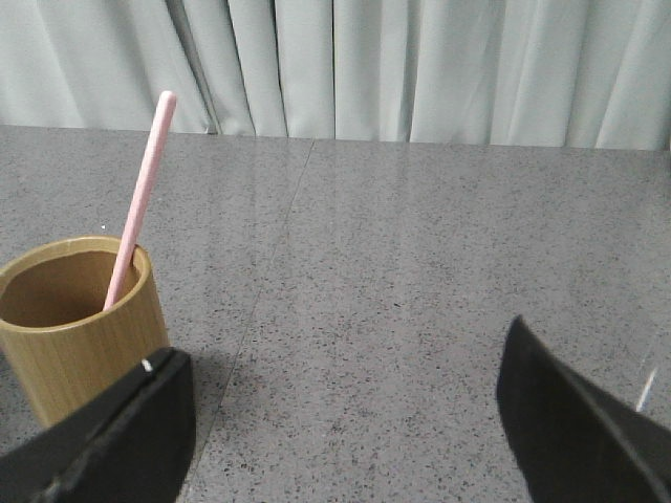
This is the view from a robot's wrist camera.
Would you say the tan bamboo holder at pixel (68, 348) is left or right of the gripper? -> Left, as far as I can tell.
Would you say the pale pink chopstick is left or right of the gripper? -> Left, as far as I can tell.
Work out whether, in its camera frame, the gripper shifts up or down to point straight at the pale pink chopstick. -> Go up.
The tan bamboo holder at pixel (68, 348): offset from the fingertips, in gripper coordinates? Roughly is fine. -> Move 0.13 metres left, 0.07 metres down and 0.12 metres forward.
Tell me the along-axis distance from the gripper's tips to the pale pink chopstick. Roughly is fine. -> Close to 0.18 metres.
